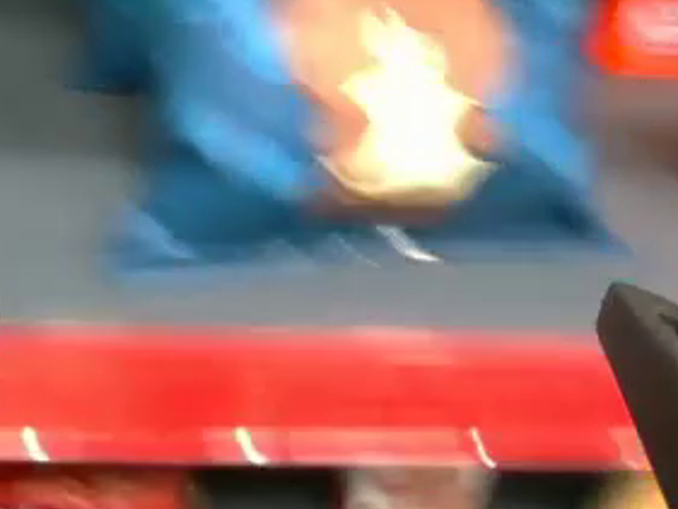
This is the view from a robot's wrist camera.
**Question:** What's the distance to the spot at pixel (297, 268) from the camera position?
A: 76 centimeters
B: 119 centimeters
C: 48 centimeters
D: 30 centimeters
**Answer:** D

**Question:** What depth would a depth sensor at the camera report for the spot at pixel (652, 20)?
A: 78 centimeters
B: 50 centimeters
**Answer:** B

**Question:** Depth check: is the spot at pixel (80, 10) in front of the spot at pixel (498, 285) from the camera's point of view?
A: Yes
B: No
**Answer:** B

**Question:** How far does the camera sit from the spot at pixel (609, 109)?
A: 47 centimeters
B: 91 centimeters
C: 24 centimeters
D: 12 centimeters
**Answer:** A

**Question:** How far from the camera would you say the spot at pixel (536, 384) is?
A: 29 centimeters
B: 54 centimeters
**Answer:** A

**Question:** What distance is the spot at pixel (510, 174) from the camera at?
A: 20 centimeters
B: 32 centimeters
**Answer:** B

